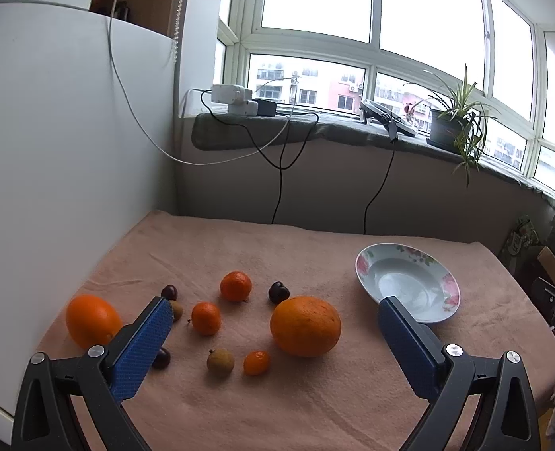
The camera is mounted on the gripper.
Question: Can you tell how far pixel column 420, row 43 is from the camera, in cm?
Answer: ~95.2 centimeters

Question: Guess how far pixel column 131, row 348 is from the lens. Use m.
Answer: ~0.068 meters

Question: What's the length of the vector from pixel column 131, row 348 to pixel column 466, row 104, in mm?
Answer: ~893 millimeters

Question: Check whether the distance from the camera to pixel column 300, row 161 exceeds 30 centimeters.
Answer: yes

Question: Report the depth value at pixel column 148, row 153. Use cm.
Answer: ~43.0 centimeters

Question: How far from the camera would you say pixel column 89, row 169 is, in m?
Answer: ~0.261 meters

